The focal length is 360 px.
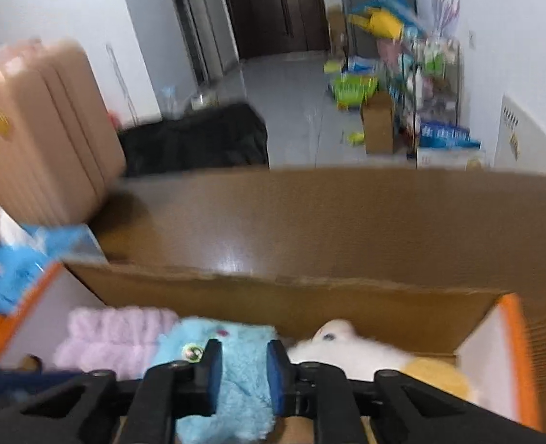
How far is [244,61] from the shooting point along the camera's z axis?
168.46 inches

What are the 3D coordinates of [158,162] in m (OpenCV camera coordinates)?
(-0.338, -0.183, 1.029)

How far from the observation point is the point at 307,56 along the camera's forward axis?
4080 millimetres

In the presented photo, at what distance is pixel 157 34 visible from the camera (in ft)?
8.145

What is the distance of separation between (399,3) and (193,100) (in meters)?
1.893

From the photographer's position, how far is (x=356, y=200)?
1.223 ft

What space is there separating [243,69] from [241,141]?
3.371m

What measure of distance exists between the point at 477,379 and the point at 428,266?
128 mm

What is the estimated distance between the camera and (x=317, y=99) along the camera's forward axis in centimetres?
280.6

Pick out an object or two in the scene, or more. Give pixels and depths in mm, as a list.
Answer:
- pink suitcase (17, 127): 298 mm
- blue plush toy (239, 350): 205 mm

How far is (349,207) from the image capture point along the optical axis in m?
0.363

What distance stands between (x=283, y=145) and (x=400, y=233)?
6.497 ft

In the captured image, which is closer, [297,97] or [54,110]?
[54,110]

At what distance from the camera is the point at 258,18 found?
3.904 meters

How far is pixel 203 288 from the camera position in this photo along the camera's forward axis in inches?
8.87

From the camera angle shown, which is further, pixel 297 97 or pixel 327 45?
pixel 327 45

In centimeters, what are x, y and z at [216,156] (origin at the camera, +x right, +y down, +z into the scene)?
(-16.0, -19.1, 102.8)

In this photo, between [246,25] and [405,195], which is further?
[246,25]
